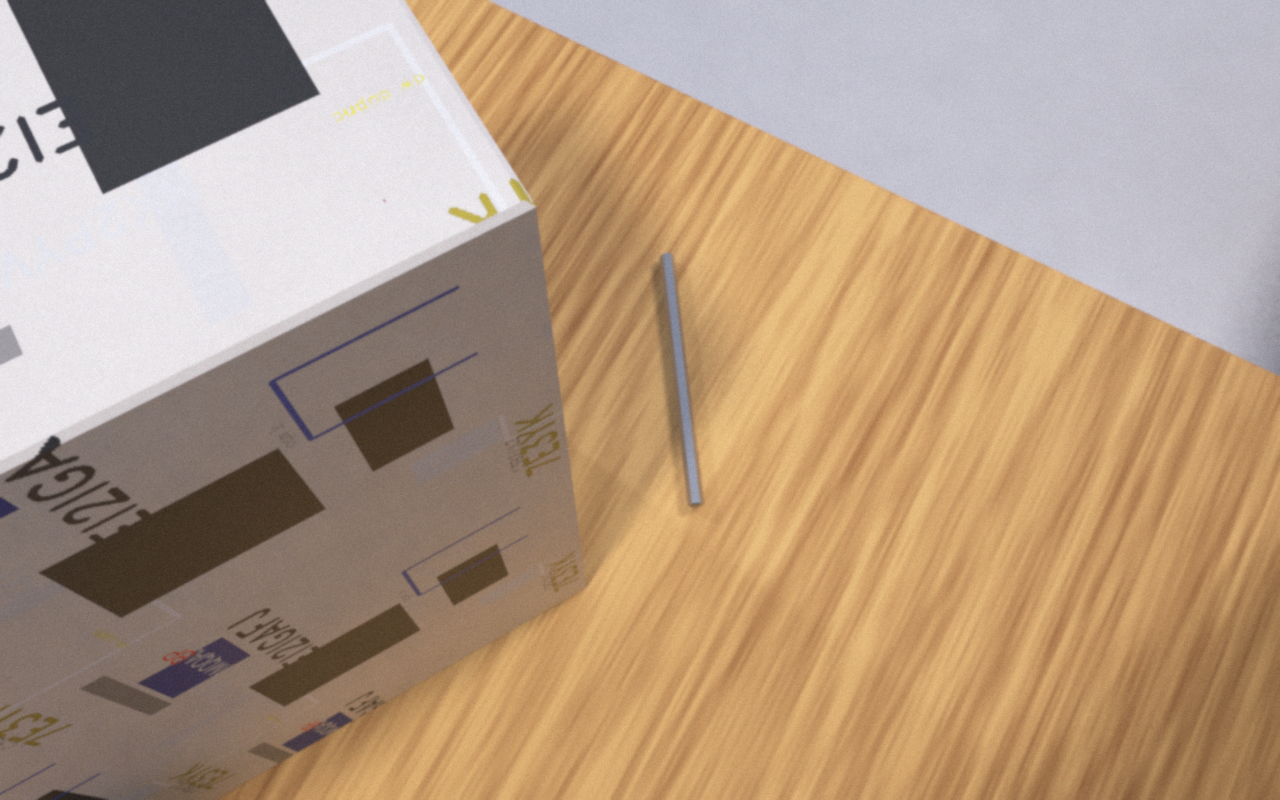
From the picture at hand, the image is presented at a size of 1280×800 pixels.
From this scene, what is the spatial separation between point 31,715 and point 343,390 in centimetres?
7.2

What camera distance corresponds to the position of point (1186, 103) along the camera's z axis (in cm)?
144.6

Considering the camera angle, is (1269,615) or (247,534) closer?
(247,534)

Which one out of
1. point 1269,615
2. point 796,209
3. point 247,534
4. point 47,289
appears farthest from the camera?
point 796,209

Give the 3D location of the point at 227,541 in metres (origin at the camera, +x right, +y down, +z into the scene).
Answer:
(-0.050, 0.017, 0.151)

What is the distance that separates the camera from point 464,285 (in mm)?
128

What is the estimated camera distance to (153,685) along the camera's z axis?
180mm

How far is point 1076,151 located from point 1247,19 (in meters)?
0.295

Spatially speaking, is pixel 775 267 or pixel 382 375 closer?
pixel 382 375

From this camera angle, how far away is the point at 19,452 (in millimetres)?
112

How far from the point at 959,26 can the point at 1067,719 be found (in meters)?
1.351

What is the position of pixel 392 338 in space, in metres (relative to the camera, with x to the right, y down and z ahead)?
(-0.026, -0.006, 0.130)

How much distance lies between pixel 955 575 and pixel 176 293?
0.203 m

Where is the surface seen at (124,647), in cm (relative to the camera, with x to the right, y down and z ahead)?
(-6.7, 3.2, 16.2)

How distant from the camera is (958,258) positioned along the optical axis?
30.7cm

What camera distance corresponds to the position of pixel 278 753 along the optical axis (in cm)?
25.4

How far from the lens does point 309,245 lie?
0.394ft

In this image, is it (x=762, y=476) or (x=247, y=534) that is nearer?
(x=247, y=534)

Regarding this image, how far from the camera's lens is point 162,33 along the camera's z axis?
12.9 centimetres

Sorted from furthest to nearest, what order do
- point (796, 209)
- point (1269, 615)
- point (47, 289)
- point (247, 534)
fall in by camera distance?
point (796, 209) > point (1269, 615) > point (247, 534) > point (47, 289)

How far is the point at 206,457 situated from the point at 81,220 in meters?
0.027

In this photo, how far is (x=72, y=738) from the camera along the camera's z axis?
0.593 ft

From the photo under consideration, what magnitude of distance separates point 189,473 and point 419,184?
4.0cm
